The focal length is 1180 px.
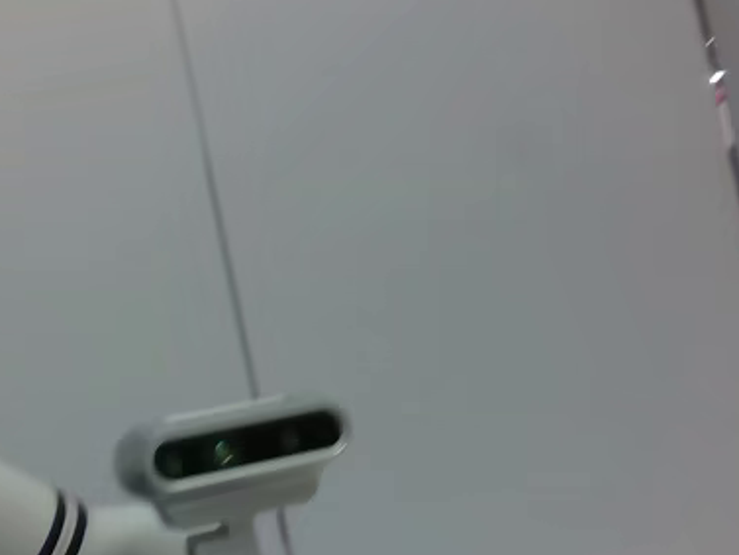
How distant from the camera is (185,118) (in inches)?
35.42

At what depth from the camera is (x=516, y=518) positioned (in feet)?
3.03

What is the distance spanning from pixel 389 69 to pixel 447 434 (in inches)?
11.24

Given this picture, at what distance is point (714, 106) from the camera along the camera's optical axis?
0.97 meters

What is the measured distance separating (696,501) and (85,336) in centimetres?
49.2

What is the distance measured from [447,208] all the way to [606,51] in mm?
176

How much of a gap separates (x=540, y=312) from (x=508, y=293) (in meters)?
0.03

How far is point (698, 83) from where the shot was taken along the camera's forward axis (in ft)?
3.18

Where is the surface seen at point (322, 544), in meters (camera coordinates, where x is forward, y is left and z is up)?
(0.896, 0.036, -0.204)

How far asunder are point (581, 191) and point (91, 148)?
0.38 m

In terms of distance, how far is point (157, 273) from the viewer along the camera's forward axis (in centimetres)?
88.8

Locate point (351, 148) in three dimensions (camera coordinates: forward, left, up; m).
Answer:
(0.922, 0.014, 0.099)

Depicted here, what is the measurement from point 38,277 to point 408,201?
0.29 metres

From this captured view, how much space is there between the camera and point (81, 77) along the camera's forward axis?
34.96 inches

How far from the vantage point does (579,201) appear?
3.114ft

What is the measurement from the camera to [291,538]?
2.932 feet

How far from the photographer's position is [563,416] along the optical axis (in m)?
0.94

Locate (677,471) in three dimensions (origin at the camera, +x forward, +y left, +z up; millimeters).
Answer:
(947, -241, -153)
